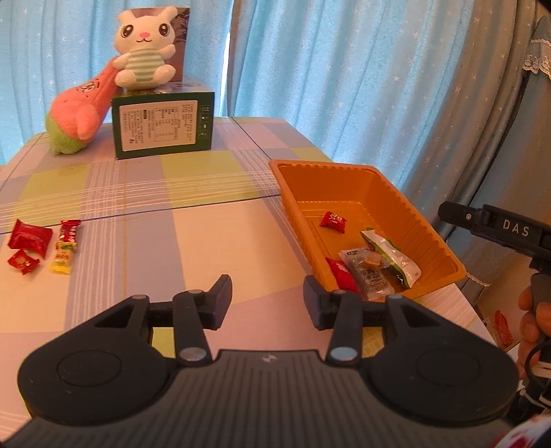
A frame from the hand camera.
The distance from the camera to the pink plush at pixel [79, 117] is 38.7 centimetres.
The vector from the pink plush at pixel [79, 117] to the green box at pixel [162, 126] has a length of 18.7 centimetres.
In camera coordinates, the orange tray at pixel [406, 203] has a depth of 37.6 centimetres.
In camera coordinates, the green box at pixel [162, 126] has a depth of 44.7 centimetres.
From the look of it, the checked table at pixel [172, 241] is 31.9 centimetres from the camera.
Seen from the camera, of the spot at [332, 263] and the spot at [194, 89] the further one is the spot at [194, 89].
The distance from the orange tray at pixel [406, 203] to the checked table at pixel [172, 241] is 35.7 centimetres.
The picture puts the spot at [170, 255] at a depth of 30.1 centimetres.
